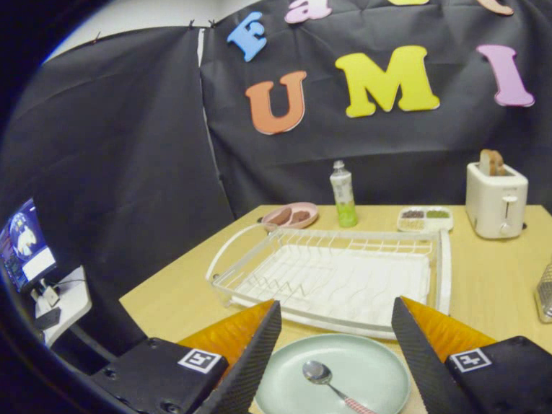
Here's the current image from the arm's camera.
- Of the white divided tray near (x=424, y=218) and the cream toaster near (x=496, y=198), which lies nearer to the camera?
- The cream toaster.
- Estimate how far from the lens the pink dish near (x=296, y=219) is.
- About 76.9 cm.
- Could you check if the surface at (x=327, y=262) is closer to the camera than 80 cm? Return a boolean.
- True
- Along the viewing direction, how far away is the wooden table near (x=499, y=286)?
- About 24.1 cm.
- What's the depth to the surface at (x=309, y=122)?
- About 85.9 cm.
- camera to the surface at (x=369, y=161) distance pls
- About 78.6 cm.
